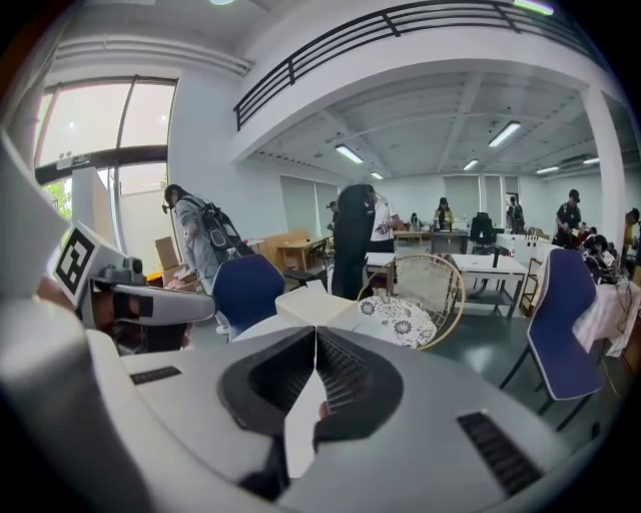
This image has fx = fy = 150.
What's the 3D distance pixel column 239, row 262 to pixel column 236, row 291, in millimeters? 181
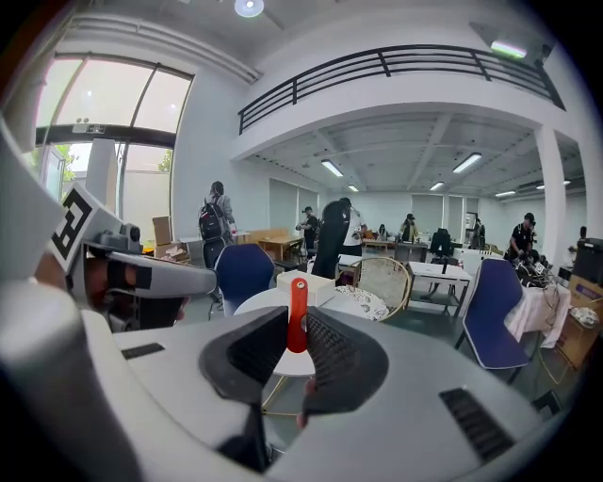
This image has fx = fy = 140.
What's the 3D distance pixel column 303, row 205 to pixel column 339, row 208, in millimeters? 4274
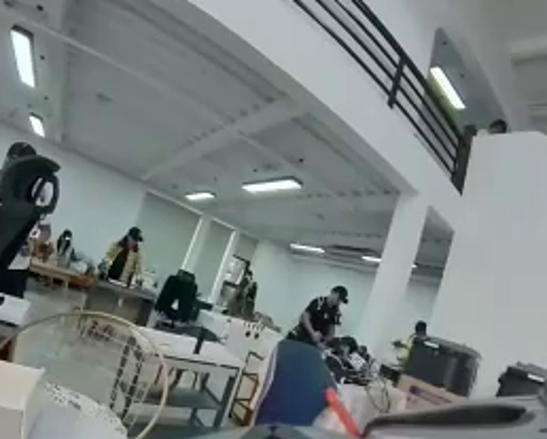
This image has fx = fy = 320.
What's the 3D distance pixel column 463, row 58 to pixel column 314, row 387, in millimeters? 4795
